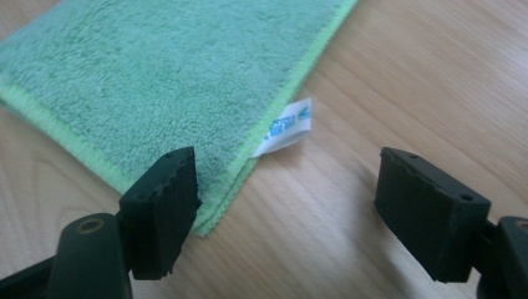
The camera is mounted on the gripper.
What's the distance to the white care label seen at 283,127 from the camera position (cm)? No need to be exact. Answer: It's about 10 centimetres away.
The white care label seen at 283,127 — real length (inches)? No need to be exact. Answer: It's about 1 inch long.
